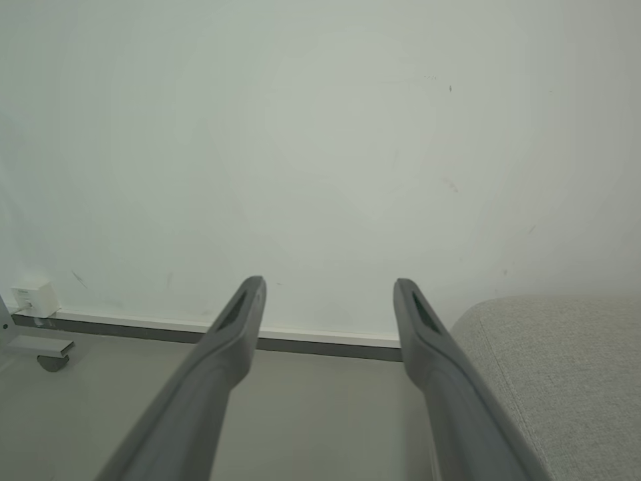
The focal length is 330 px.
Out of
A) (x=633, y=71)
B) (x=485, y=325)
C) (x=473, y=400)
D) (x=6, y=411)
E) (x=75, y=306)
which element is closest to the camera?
(x=473, y=400)

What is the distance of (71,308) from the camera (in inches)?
35.08

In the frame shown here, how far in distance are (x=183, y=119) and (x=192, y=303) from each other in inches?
16.69

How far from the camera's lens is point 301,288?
74.1 cm

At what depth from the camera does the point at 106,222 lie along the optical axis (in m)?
0.767

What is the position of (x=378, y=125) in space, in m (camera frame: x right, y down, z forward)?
(0.103, -0.201, 0.585)

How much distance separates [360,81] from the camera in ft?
1.856

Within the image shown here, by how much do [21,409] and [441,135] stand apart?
1.026 metres

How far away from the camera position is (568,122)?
52.2cm

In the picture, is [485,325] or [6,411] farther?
[6,411]

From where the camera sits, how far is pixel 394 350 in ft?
2.468

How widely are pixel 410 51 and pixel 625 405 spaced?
540 mm

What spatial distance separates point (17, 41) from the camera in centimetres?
65.1

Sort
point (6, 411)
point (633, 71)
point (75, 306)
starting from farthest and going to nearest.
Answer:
point (75, 306), point (6, 411), point (633, 71)

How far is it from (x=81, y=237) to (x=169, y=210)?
0.263 m

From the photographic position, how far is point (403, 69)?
1.790 ft

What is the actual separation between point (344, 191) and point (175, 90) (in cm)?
36.3

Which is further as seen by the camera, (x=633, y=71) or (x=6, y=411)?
(x=6, y=411)

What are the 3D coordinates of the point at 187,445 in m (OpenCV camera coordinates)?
(-0.025, 0.039, 0.059)

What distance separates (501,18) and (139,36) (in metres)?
0.607

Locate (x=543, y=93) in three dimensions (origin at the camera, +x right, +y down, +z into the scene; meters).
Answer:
(0.359, -0.236, 0.515)

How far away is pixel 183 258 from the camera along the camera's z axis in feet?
2.513

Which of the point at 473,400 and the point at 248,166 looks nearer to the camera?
the point at 473,400
